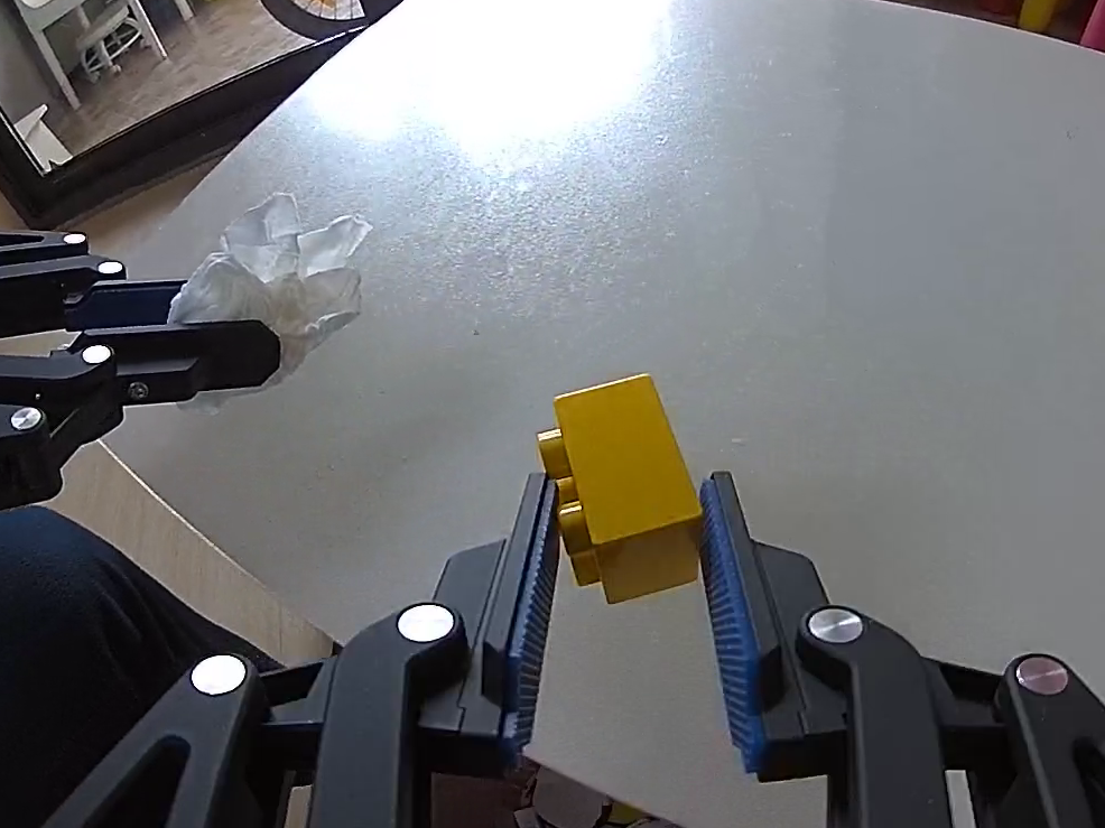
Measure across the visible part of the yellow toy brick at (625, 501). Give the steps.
Real span: about 3.9 cm
Endpoints: (595, 386), (650, 594)
Span in the image = sqrt((650 - 595)^2 + (594 - 386)^2) = 215 px
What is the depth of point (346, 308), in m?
0.17
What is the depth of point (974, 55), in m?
0.41
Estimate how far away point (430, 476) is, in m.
0.28
